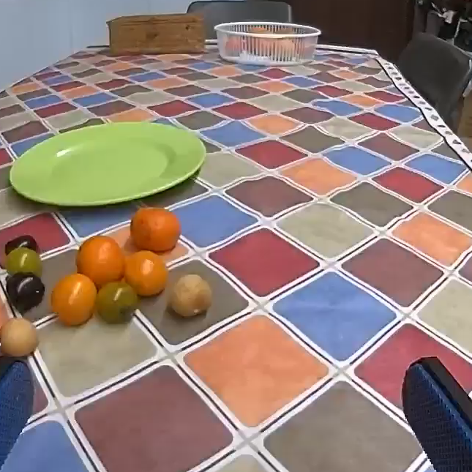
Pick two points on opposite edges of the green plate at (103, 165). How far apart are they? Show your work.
Physical size ≈ 21.9 cm
Edge pixels: (9, 179), (204, 149)
Size in the image = sqrt((204 - 9)^2 + (179 - 149)^2) = 197 px
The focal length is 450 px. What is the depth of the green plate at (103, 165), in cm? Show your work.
Distance from the camera = focal length * physical size / size in the image = 450 * 21.9 / 197 = 50.0 cm
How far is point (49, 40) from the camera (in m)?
1.875
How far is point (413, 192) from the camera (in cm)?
45.7
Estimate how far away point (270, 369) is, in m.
0.264
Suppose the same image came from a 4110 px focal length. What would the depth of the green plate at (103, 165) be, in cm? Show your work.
Distance from the camera = focal length * physical size / size in the image = 4110 * 21.9 / 197 = 456.9 cm
